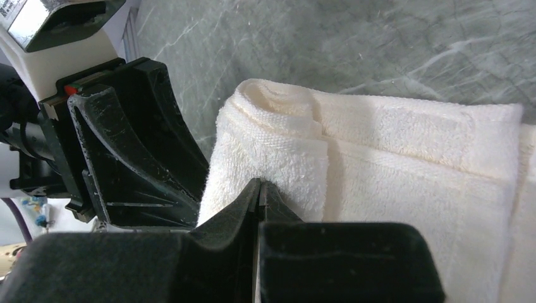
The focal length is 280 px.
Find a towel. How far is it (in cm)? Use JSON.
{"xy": [367, 158], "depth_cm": 13.8}
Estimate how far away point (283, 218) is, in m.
0.087
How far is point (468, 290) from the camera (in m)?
0.104
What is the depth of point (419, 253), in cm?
3.2
